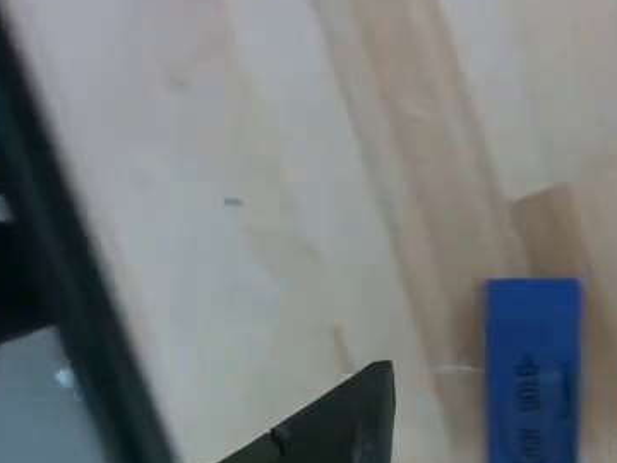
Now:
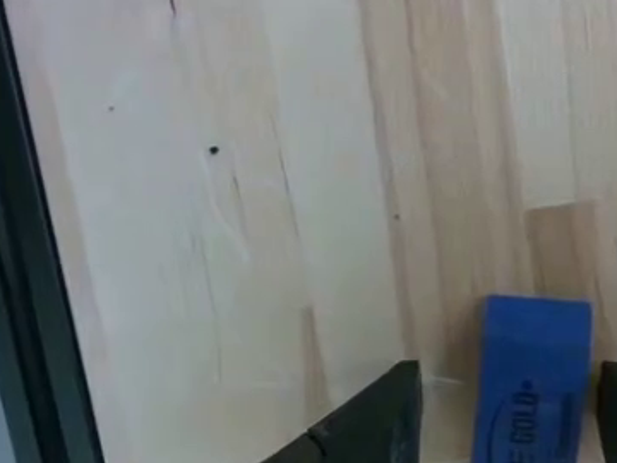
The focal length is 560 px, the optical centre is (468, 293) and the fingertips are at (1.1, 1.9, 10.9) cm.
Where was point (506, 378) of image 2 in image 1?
[509, 354]
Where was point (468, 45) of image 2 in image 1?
[431, 68]
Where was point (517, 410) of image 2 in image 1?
[520, 381]
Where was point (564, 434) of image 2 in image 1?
[566, 400]
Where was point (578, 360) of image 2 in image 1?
[572, 332]
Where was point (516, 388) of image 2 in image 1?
[518, 362]
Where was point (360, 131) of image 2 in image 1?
[350, 161]
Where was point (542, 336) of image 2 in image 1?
[538, 313]
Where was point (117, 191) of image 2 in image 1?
[163, 251]
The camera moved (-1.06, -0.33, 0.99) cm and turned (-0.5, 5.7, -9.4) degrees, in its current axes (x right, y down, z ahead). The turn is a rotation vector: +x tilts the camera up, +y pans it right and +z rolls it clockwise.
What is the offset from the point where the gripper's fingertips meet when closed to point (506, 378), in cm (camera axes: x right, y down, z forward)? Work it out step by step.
In image 1: (509, 354)
Lens distortion: small
Corrected for the turn = (509, 354) rotated by (0.5, -5.7, 9.4) degrees = (443, 350)
Parallax in x = 443 − 506 = -63 px
Pixels from centre = 443 − 468 = -25 px
Depth = (focal length × move right − pixels from centre × move ahead) ÷ parallax = (560 × (-1.06) − (-25) × 0.99) ÷ (-63) = (-593.6 − (-24.75)) ÷ (-63) = -568.85 ÷ (-63) = 9.0 cm
Right of the camera = (x − centre x) × depth ÷ focal length = (506 − 468) × 9.0 ÷ 560 = 0.6 cm
Down from the camera = (y − centre y) × depth ÷ focal length = (378 − 293) × 9.0 ÷ 560 = 1.4 cm
From the fingertips = (right, down, depth) − fingertips = (0.6, 1.4, 9.0) − (1.1, 1.9, 10.9) = (-0.5, -0.5, -1.9) cm
Between the fingers? maybe
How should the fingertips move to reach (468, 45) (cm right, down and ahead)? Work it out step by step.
In image 1: (431, 68)
Lens distortion: small
Corrected for the turn = (431, 68) rotated by (0.5, -5.7, 9.4) degrees = (413, 53)
Parallax in x = 413 − 468 = -55 px
Pixels from centre = 413 − 468 = -55 px
Depth = (focal length × move right − pixels from centre × move ahead) ÷ parallax = (560 × (-1.06) − (-55) × 0.99) ÷ (-55) = (-593.6 − (-54.45)) ÷ (-55) = -539.15 ÷ (-55) = 9.8 cm
Right of the camera = (x − centre x) × depth ÷ focal length = (468 − 468) × 9.8 ÷ 560 = 0.0 cm
Down from the camera = (y − centre y) × depth ÷ focal length = (45 − 293) × 9.8 ÷ 560 = -4.3 cm
From the fingertips = (right, down, depth) − fingertips = (0.0, -4.3, 9.8) − (1.1, 1.9, 10.9) = (-1.1, -6.2, -1.1) cm
Between the fingers? no
